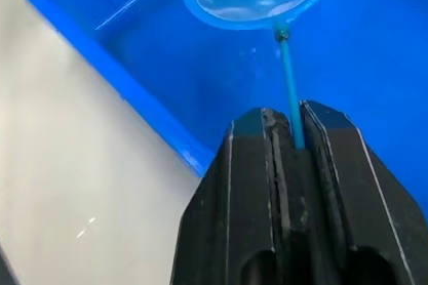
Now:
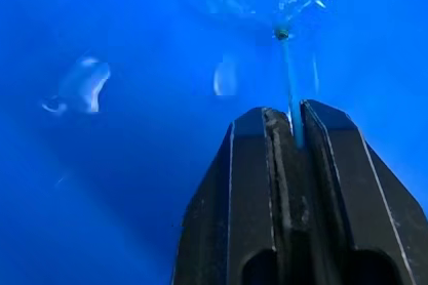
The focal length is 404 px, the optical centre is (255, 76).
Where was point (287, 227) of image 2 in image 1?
on the gripper
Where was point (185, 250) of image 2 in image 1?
on the gripper
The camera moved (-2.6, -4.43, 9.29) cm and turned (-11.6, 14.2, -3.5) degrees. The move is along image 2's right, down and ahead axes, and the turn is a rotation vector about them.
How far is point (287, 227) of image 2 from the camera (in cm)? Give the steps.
In image 1: it moves with the camera, so can't triangulate
Estimated depth ~ 6.2 cm
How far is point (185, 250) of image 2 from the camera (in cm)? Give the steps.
In image 1: it moves with the camera, so can't triangulate
Estimated depth ~ 5.8 cm
